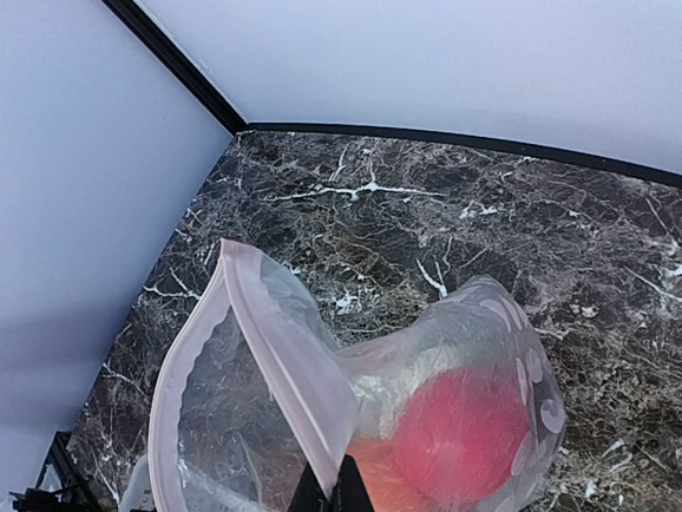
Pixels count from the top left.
When you look at this photo, can you tell me which of the two, point 103,372 or point 571,346, is positioned farther away from the camera that took it? Reply in plain English. -> Point 103,372.
How far does the camera sit from point 598,339? Reply in plain English. -> Looks like 32 centimeters.
Along the viewing direction, how far away is point 270,169? Reply in plain English. -> The camera is 64 centimeters from point 270,169.
Which one is closer up, point 76,262 or point 316,57? Reply in plain English. -> It's point 316,57.
